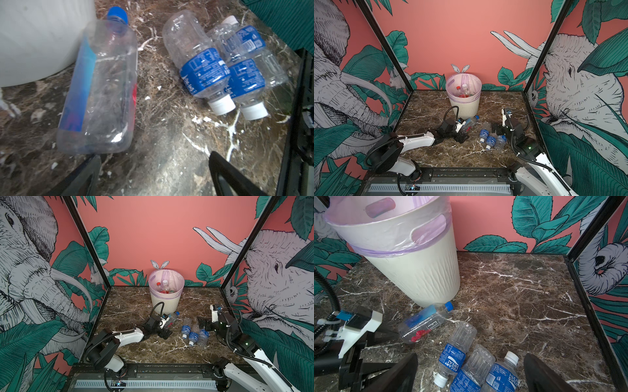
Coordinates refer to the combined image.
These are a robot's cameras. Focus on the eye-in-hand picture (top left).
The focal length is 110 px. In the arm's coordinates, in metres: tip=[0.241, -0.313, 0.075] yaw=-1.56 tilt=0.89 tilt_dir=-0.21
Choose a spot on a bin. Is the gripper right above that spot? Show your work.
Bin: at (37, 39)
Where the gripper would land: (141, 152)
Offset right in the picture ≈ -0.111 m
Offset up in the picture ≈ 0.096 m
Picture right, in the arm's axes = (cos(yaw), sin(yaw)) = (cos(-1.56), sin(-1.56)) = (0.011, -1.000)
Picture up, in the arm's axes = (-sin(yaw), cos(yaw)) = (1.000, 0.011)
Move = offset right × picture right + offset up × picture up = -0.111 × (0.011, -1.000) + 0.096 × (1.000, 0.011) = (0.095, 0.112) m
New position = tip + move = (0.241, -0.313) + (0.095, 0.112) = (0.336, -0.201) m
Length of the move = √(0.095² + 0.112²) = 0.147 m
Lined up (within 0.02 m)? 0.147 ≥ 0.02, so no
